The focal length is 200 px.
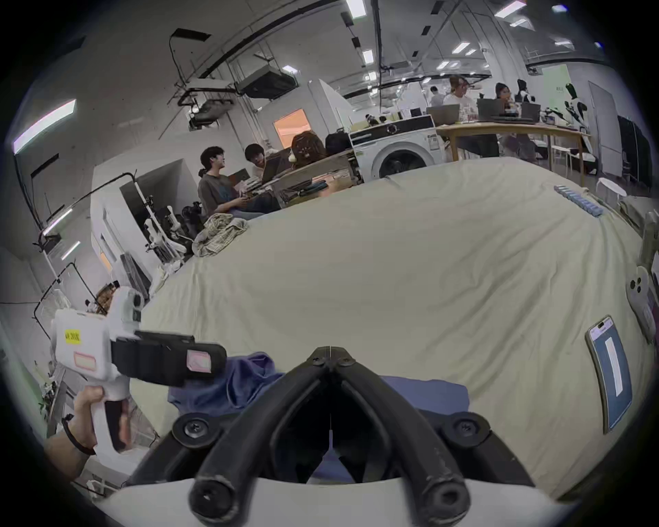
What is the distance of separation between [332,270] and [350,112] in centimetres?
764.5

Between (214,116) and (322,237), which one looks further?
(214,116)

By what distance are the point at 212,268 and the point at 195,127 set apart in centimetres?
621.9

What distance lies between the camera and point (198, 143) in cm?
390.8

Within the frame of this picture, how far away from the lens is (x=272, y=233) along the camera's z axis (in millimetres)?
756

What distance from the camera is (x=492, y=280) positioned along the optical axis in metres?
0.22

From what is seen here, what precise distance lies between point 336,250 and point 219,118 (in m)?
7.04

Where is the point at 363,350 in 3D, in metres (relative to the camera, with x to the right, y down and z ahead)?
(0.043, 0.109, 0.227)

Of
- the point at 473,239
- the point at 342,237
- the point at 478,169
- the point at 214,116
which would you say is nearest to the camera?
the point at 473,239

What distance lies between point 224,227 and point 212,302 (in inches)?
27.90

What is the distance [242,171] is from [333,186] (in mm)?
4508

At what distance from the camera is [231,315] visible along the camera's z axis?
15.34 inches

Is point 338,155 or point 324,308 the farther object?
point 338,155

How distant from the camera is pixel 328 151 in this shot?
1348mm

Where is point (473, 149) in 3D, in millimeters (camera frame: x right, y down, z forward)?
(1505, -1202, 1440)

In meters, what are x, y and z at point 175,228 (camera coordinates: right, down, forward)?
(-2.588, -0.599, 2.596)

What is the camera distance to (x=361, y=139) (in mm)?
1121

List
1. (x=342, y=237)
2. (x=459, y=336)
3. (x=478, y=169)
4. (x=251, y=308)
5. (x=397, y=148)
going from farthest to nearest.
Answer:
(x=397, y=148) > (x=478, y=169) > (x=342, y=237) > (x=251, y=308) > (x=459, y=336)

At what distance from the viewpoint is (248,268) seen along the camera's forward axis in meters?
0.56

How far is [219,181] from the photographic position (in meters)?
1.54

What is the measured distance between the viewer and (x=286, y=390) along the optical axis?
0.07m

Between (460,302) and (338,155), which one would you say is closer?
(460,302)

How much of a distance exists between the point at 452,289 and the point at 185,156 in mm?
5839
